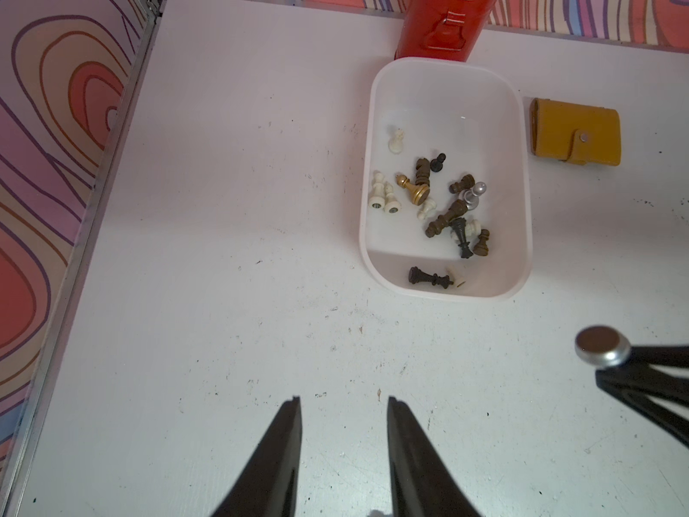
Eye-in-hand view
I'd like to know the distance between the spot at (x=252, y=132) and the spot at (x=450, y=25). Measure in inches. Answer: Looks like 9.8 inches.
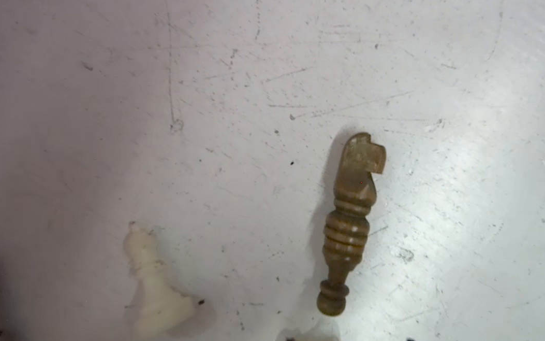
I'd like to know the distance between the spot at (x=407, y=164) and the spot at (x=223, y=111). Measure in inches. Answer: Looks like 2.9 inches.
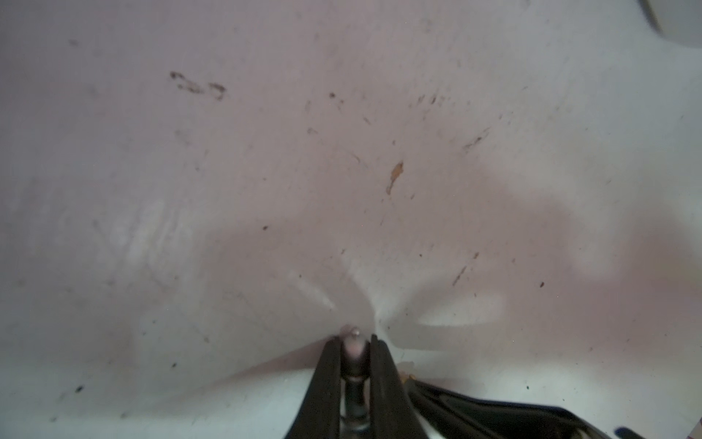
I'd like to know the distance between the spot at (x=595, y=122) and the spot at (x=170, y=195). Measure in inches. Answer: Looks like 6.6 inches.
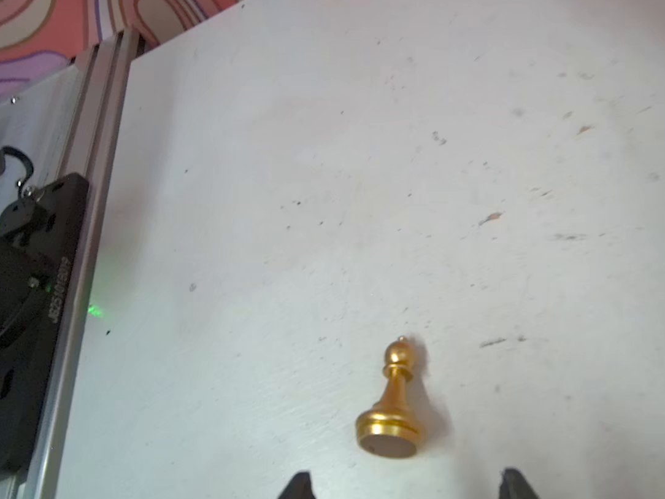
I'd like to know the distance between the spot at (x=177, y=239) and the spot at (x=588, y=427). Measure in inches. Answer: Looks like 9.4 inches.
